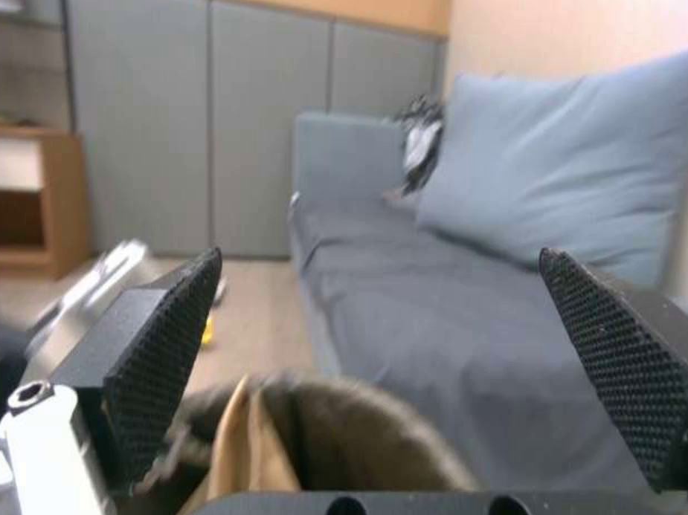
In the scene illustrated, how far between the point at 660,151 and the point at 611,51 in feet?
0.951

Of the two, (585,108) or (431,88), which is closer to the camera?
(585,108)

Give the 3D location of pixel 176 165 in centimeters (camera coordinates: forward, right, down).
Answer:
(164.0, -75.5, -31.2)

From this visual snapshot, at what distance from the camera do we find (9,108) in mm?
1478

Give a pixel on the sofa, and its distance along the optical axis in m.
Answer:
(437, 314), 0.569 m

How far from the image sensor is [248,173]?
1.701m

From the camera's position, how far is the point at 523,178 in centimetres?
88.7

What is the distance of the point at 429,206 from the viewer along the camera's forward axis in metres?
1.111

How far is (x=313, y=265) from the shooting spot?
73.9 cm

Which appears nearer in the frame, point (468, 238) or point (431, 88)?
point (468, 238)

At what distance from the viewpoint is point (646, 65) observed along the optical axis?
76.8 centimetres

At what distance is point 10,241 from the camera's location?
150.9cm

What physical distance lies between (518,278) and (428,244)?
241mm

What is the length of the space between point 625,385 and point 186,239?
1.819 metres

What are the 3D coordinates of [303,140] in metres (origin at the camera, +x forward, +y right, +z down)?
(1.581, -0.178, -0.380)

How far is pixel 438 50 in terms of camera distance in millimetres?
1738

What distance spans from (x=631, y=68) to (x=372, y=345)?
79.2 centimetres

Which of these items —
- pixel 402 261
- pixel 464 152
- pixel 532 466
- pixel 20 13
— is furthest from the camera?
pixel 20 13
